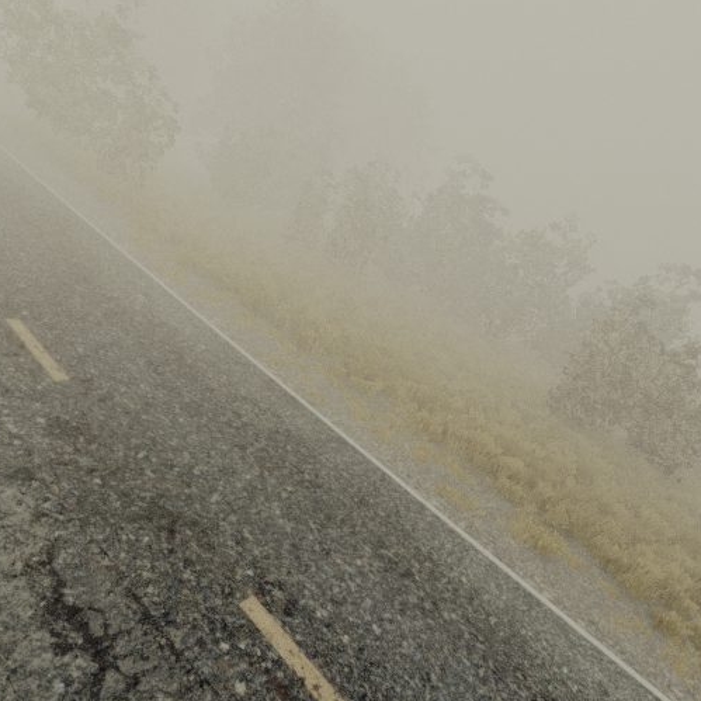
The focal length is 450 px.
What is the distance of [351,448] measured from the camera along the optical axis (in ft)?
23.7

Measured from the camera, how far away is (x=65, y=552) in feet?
11.4

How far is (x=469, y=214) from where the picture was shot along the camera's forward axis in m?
22.6

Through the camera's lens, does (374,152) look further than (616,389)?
Yes

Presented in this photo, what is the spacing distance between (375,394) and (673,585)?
6.45 meters

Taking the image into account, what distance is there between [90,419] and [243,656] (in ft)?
10.1

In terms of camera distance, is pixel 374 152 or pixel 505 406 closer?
pixel 505 406

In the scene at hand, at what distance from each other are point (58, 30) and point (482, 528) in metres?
19.4

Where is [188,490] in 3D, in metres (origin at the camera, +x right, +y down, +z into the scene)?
(-1.70, 1.49, 4.64)

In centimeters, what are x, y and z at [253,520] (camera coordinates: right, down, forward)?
(-103, 182, 467)

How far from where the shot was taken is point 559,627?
18.1 feet

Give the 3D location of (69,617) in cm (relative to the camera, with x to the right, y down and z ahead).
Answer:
(-199, 190, 306)

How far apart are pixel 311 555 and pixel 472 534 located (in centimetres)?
325

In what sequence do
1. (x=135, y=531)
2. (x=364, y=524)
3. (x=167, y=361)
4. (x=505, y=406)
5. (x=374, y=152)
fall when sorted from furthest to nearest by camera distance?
1. (x=374, y=152)
2. (x=505, y=406)
3. (x=167, y=361)
4. (x=364, y=524)
5. (x=135, y=531)

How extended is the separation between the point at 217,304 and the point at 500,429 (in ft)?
24.7

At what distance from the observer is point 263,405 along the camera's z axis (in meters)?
7.10

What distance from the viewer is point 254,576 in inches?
159

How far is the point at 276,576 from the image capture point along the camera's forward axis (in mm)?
4147

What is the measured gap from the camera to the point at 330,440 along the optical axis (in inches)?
281

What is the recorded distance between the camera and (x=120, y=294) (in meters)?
8.39

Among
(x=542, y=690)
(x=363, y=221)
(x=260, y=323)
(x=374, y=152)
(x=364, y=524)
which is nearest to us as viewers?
(x=542, y=690)

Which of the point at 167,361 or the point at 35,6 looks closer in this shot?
the point at 167,361

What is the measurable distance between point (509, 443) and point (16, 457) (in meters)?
9.15
